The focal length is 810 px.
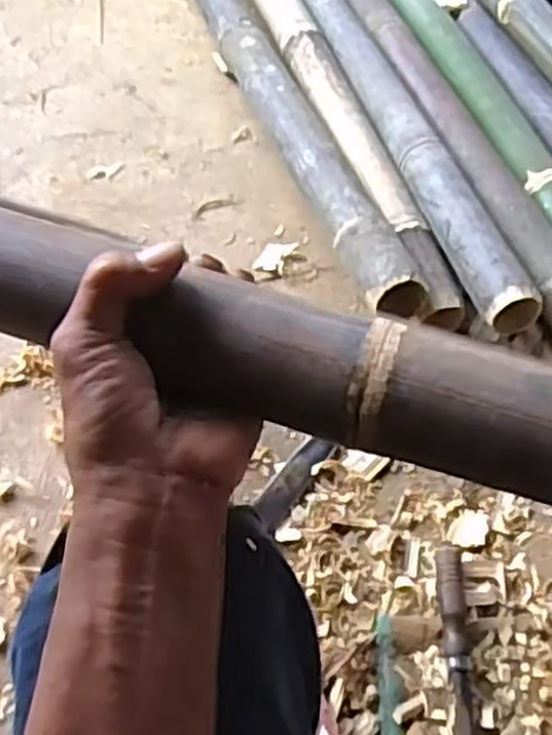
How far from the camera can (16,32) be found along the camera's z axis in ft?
4.190

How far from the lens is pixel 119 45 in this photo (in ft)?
4.134

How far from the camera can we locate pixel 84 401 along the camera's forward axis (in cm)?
33.3

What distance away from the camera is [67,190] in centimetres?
107.0

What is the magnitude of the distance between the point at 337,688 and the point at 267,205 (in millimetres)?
605

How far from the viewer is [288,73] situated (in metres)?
1.109

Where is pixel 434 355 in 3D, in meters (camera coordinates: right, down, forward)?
(0.066, -0.005, 0.335)

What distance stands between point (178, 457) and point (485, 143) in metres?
0.834

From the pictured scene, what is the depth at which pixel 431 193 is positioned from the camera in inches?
37.57

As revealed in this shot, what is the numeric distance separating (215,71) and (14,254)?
36.83 inches

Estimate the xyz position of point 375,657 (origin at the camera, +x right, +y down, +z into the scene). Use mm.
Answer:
(90, 259, 729)

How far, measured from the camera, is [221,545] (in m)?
0.344

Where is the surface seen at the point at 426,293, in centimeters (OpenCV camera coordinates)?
(16.2, -8.0, 86.1)

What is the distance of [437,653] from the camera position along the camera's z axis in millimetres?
725

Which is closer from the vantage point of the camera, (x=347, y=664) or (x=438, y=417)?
(x=438, y=417)

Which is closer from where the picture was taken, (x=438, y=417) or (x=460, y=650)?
(x=438, y=417)

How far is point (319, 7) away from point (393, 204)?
44.4 cm

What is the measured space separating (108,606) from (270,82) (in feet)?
2.956

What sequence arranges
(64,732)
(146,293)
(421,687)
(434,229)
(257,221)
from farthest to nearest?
(257,221) > (434,229) > (421,687) > (146,293) > (64,732)

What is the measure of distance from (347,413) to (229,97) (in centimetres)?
95.2

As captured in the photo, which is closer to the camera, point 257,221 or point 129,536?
point 129,536

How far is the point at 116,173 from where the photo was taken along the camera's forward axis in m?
1.091

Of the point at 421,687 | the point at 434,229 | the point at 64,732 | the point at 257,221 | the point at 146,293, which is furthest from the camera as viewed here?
the point at 257,221
